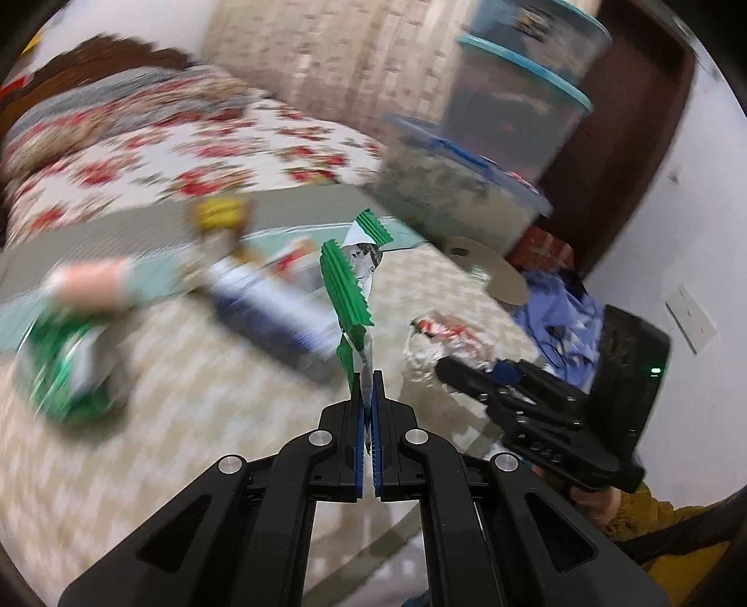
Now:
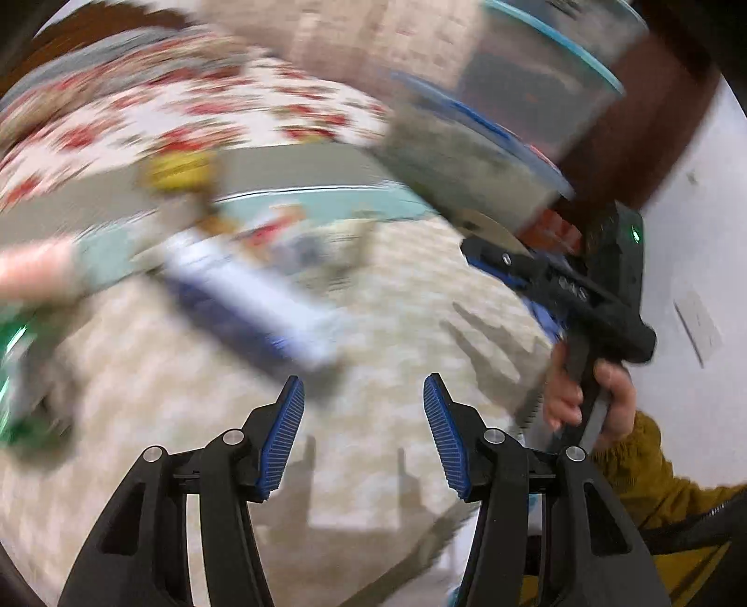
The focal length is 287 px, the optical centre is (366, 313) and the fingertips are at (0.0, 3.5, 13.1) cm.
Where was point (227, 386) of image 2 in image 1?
[260, 376]
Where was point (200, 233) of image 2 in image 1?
[235, 261]
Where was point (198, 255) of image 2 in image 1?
[237, 276]
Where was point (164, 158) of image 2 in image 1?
[206, 205]
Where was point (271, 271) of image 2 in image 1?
[293, 289]
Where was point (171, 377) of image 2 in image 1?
[214, 369]
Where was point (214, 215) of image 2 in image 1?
[243, 247]
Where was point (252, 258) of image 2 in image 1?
[279, 280]
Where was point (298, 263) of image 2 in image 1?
[312, 285]
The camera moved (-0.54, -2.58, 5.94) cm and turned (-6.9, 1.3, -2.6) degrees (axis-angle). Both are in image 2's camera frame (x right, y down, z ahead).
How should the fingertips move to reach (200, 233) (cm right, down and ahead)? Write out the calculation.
In image 1: (235, 261)
Lens distortion: too large to triangulate
Estimated depth ≈ 18.2 cm
Right of the camera ≈ -12.3 cm
Down from the camera ≈ -6.0 cm
From the fingertips = (right, down, depth) - fingertips = (-12.3, -6.0, 18.2) - (0.0, 3.5, 13.1) = (-12.3, -9.5, 5.1) cm
Would the fingertips close on that exact spot? no
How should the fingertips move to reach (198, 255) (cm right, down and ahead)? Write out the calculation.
In image 1: (237, 276)
Lens distortion: too large to triangulate
Estimated depth ≈ 15.3 cm
Right of the camera ≈ -10.4 cm
Down from the camera ≈ -3.6 cm
From the fingertips = (right, down, depth) - fingertips = (-10.4, -3.6, 15.3) - (0.0, 3.5, 13.1) = (-10.4, -7.1, 2.2) cm
Would the fingertips close on that exact spot? no
